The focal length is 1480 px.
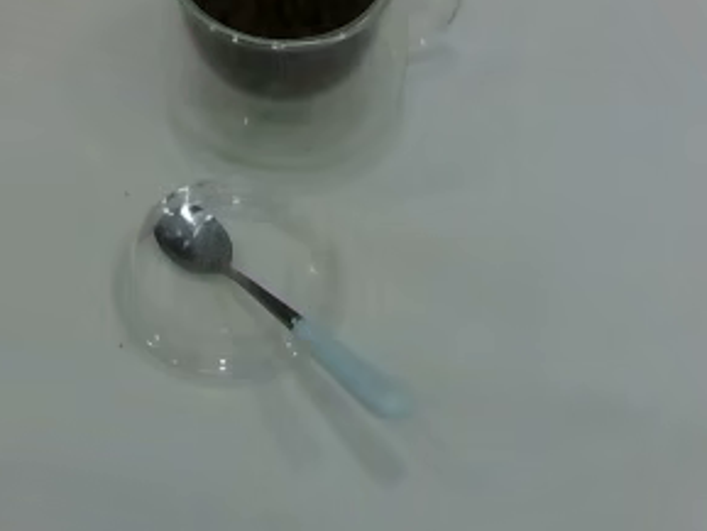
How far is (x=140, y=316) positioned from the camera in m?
0.561

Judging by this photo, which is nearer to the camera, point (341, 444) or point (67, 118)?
point (341, 444)

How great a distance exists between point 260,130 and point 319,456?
6.07 inches

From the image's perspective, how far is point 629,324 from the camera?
1.877 ft

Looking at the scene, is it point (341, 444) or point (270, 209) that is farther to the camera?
point (270, 209)

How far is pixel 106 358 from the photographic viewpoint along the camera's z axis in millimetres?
549

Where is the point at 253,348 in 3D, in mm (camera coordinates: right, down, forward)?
(-38, 31, 555)

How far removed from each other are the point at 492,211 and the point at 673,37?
0.129 meters

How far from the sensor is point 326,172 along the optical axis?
60.9cm

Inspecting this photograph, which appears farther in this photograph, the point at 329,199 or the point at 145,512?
the point at 329,199

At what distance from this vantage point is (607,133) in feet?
2.066

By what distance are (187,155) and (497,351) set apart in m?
0.152

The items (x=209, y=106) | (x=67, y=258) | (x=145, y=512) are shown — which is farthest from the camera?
(x=209, y=106)

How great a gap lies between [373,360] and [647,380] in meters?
0.102

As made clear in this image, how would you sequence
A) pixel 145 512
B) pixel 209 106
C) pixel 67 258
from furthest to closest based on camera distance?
pixel 209 106 → pixel 67 258 → pixel 145 512

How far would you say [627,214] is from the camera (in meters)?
0.604

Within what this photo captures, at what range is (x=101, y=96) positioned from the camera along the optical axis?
2.054 feet

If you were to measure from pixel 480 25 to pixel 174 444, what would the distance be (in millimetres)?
246

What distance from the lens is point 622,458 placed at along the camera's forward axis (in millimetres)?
536

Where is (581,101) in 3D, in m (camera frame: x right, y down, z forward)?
(0.095, -0.068, 0.639)

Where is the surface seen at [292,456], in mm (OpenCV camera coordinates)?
(-22, 68, 529)

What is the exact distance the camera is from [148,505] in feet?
1.683

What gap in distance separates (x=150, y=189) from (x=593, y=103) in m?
0.190
